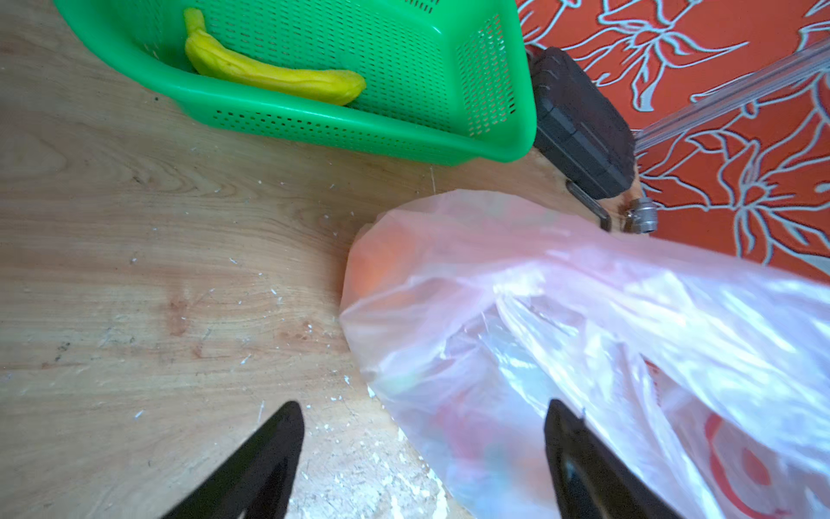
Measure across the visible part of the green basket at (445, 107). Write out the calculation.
True size ≈ 34.2 cm
Edge pixels: (139, 82), (530, 82)
Apparent size = 530 - 139 = 391 px
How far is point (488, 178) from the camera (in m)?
0.417
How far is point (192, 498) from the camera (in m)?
0.059
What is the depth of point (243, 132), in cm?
25.6
